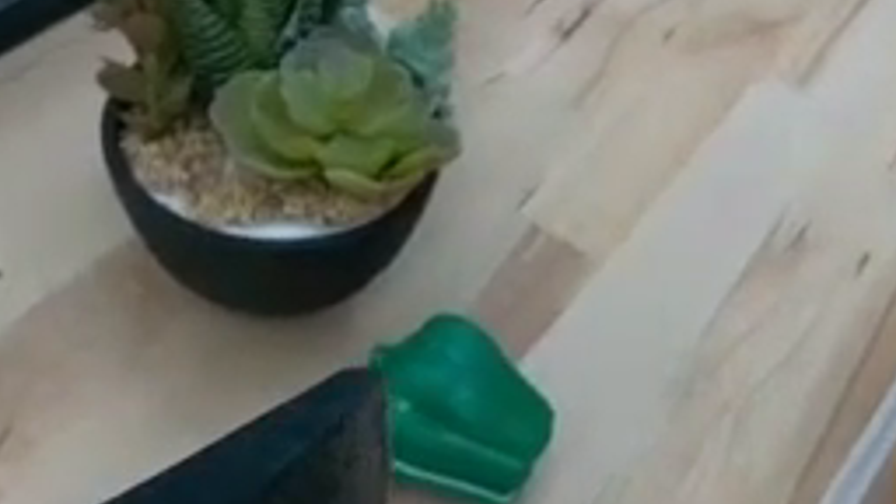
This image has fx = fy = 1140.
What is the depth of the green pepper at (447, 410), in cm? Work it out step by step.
True size ≈ 5.6 cm
Edges: (392, 346), (518, 491)
Apparent size = √((518 - 392)² + (491 - 346)²) = 192 px
Depth = focal length · true size / apparent size = 1140 · 5.6 / 192 = 33.2 cm
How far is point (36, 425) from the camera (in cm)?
32.7
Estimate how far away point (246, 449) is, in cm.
8.6
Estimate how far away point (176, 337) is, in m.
0.356
